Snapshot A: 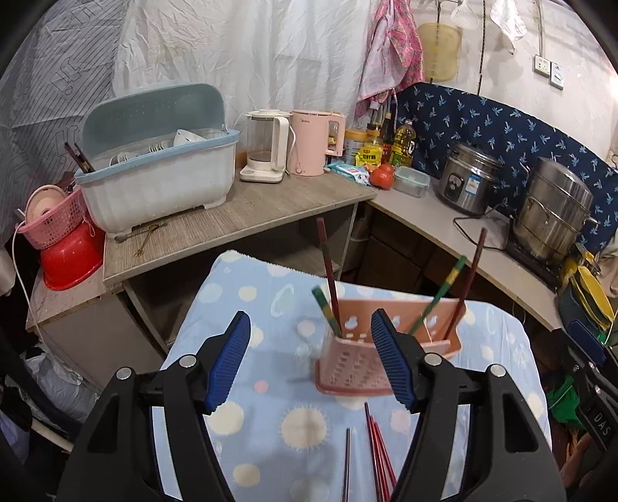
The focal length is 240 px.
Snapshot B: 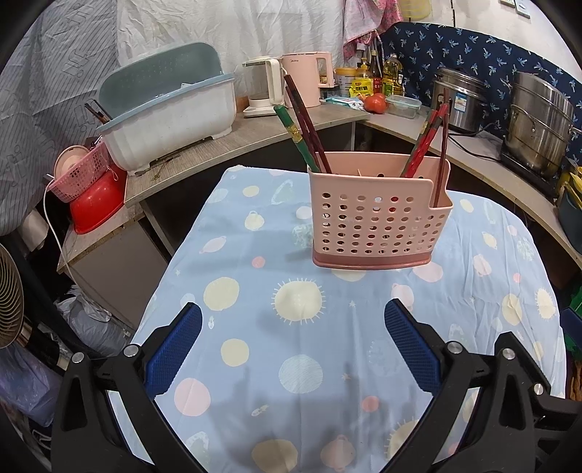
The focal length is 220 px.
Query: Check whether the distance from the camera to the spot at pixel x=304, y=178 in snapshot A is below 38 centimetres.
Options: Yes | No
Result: No
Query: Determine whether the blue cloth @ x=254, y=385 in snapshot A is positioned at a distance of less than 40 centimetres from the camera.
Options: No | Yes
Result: Yes
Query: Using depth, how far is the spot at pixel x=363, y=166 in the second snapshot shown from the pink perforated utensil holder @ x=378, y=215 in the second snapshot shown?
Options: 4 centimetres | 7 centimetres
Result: 7 centimetres
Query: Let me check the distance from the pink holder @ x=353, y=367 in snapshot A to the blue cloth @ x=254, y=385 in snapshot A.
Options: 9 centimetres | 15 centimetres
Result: 15 centimetres
